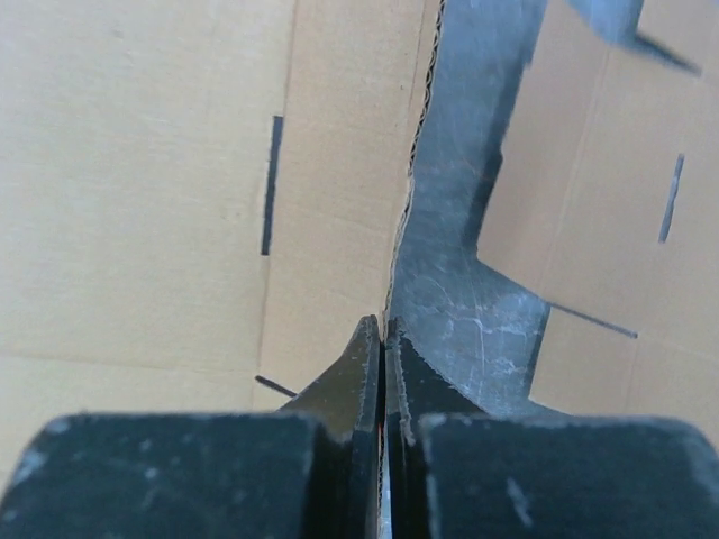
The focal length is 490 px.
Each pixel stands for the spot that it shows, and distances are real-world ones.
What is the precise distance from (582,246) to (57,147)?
0.29 metres

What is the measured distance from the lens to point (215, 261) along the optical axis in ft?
0.80

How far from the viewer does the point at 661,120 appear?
300 mm

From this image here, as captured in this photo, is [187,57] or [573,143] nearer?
[187,57]

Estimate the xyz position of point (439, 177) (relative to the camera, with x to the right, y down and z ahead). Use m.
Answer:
(0.049, -0.056, 0.293)

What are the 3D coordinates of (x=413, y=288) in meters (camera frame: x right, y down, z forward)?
(0.032, 0.011, 0.282)

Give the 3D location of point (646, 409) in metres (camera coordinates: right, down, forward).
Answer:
(0.164, 0.080, 0.266)

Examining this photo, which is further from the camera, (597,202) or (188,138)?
(597,202)

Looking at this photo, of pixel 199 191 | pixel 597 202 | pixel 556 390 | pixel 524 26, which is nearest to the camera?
pixel 199 191

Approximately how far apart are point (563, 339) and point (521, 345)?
0.02 metres

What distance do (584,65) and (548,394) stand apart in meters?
0.21

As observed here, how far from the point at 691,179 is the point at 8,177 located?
38.7 centimetres

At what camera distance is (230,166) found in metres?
0.24

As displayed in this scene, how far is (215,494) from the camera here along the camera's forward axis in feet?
0.10

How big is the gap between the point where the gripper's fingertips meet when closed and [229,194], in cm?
13.1

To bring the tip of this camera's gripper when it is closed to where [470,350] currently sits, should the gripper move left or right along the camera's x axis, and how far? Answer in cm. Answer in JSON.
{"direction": "right", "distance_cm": 5.6}

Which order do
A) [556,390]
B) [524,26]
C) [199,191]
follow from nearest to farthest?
[199,191], [556,390], [524,26]

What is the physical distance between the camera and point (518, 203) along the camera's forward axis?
28.9 centimetres

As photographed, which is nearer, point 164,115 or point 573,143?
point 164,115

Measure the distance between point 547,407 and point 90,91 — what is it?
0.29 m

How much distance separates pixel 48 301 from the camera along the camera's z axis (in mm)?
253

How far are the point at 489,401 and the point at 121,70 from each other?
26.0 cm

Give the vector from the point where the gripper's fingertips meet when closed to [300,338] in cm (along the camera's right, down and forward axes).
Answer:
(-3.5, 1.5, 8.2)

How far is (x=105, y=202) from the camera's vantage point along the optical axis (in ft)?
0.82

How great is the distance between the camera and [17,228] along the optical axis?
0.25 meters

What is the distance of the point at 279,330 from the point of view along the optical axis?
23.7 cm

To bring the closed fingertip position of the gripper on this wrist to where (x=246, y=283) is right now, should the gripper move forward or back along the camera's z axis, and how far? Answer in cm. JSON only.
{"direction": "forward", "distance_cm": 9.3}
